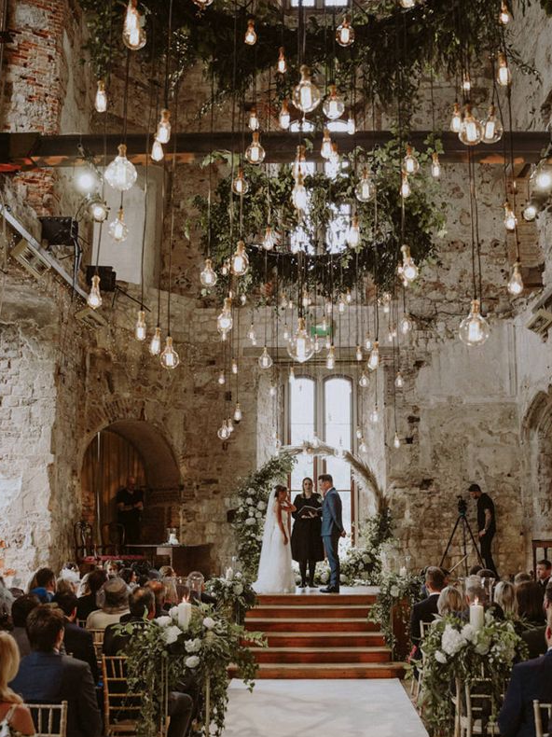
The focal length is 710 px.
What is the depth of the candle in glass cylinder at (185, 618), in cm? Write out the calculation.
Edge pixels: (184, 601), (185, 632)
True size ≈ 19.0 cm
Apparent size = sqrt((185 - 184)^2 + (632 - 601)^2) = 31 px
Depth = focal length * true size / apparent size = 710 * 19.0 / 31 = 435.2 cm
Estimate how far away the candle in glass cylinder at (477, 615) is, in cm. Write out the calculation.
Edge pixels: (477, 599), (477, 631)
True size ≈ 18.2 cm
Apparent size = 631 - 599 = 32 px
Depth = focal length * true size / apparent size = 710 * 18.2 / 32 = 403.8 cm
